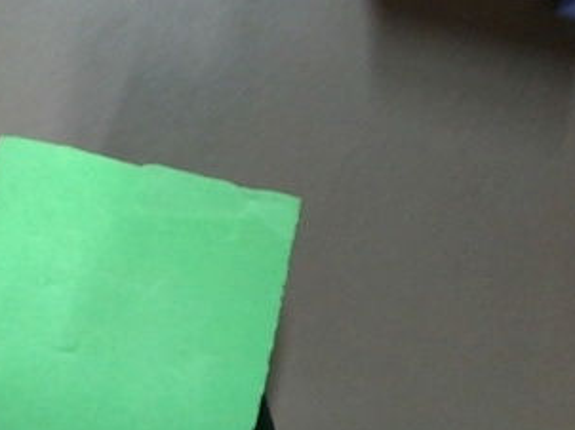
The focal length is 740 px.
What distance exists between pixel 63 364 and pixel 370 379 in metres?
0.128

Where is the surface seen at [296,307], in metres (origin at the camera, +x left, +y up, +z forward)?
(-0.002, -0.028, 0.231)

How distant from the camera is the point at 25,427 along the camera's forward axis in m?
0.124

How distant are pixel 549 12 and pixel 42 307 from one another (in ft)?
0.617

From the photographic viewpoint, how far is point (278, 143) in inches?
9.11

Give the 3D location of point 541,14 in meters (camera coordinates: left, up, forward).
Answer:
(-0.078, 0.063, 0.243)

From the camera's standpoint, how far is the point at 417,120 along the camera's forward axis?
237 mm

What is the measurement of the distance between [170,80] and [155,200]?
0.343 ft

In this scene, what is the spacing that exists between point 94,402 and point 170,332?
1.8 centimetres

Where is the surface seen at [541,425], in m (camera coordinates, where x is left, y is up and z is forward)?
(-0.075, -0.063, 0.240)

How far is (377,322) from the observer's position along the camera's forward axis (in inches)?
9.23

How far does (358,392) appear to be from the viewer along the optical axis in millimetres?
234

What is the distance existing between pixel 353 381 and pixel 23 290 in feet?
0.428

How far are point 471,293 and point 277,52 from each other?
0.312ft

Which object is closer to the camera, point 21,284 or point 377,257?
point 21,284

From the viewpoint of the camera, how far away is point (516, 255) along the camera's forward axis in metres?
0.240

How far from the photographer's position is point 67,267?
0.420 ft

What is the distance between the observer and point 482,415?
9.38 inches

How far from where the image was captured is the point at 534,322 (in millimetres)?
240

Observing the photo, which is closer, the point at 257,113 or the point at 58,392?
the point at 58,392
